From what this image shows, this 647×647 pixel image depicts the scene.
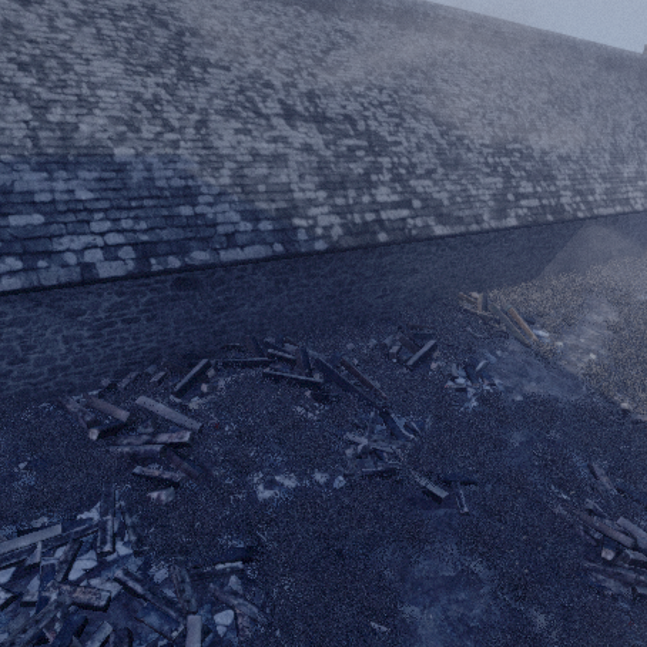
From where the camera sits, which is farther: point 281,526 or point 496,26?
point 496,26

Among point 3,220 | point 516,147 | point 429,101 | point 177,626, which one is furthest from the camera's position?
point 516,147

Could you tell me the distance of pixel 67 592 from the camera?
21.5 feet

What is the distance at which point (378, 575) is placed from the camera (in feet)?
22.6

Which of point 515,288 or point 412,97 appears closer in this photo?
point 412,97

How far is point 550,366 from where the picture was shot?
1311 cm

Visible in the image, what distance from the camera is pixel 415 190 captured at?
1397 centimetres

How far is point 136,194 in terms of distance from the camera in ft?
33.4

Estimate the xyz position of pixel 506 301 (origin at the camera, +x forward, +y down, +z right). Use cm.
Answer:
(1616, -76, 668)

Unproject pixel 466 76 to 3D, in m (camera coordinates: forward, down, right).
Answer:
(17.39, -9.21, 5.44)

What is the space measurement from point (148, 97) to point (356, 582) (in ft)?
36.1

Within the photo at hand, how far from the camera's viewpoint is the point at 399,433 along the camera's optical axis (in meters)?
9.89

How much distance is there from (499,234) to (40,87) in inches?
520

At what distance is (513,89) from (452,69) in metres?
3.19

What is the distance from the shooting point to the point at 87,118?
10.3m

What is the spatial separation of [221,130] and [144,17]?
3.26 m

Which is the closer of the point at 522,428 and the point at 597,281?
the point at 522,428

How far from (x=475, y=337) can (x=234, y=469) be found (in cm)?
893

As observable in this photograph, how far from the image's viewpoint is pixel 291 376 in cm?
1089

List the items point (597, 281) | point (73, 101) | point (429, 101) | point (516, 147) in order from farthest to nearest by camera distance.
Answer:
point (597, 281) > point (516, 147) > point (429, 101) > point (73, 101)

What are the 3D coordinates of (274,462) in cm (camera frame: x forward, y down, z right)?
(907, 281, -96)

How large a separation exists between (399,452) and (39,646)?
21.4 ft

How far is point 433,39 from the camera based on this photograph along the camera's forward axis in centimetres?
1732
